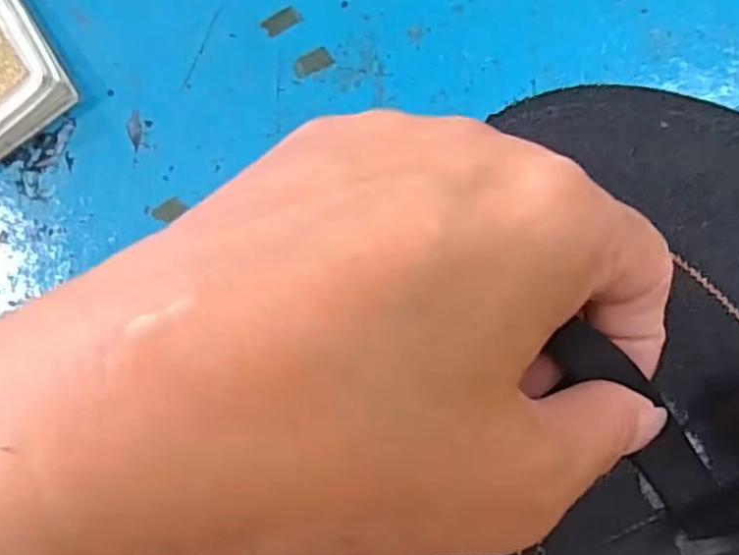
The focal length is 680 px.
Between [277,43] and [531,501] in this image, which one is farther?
[277,43]

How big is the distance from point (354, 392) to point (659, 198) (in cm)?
11.2

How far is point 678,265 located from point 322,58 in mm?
153

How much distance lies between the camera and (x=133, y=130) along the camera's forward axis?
0.880ft

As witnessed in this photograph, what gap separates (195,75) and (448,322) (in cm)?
20.1

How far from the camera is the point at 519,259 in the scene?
10.4 cm

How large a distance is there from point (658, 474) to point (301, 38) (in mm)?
192

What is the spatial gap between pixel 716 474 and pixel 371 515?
10.4 cm

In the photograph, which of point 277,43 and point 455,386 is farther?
point 277,43

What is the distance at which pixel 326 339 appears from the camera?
0.09 m

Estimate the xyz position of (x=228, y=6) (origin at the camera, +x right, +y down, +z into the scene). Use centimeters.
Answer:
(-5.4, -10.4, 26.3)

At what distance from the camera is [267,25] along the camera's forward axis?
0.850ft

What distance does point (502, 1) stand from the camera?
244mm

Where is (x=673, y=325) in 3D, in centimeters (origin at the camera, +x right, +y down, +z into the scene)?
(7.5, 1.2, 16.4)

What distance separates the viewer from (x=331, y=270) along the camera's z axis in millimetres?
95

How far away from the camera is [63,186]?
0.897ft

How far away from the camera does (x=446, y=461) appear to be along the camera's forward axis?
9.8cm

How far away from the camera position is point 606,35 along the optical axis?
23.7cm

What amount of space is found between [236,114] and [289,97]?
0.070ft

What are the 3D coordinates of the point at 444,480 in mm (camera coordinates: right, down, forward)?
(11, 29, 97)
